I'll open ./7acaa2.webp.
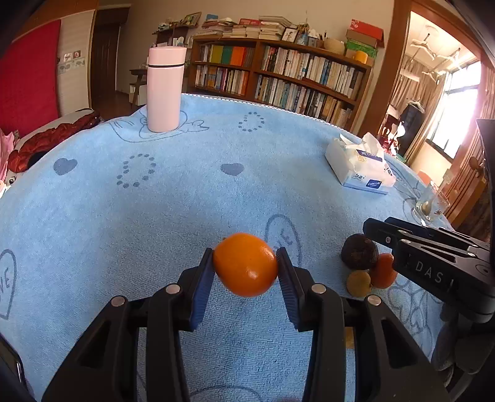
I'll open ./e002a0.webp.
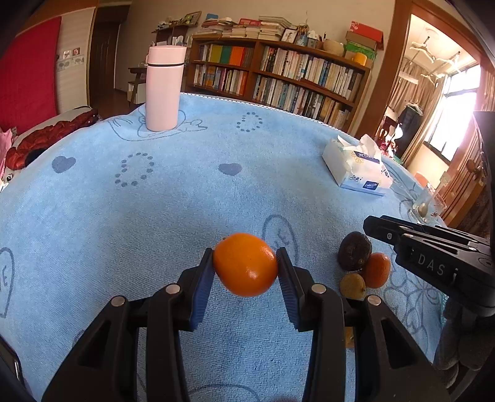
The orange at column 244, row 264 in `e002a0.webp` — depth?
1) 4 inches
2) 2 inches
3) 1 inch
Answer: 1)
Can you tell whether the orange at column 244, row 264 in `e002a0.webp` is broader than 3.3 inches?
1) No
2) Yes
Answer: 1)
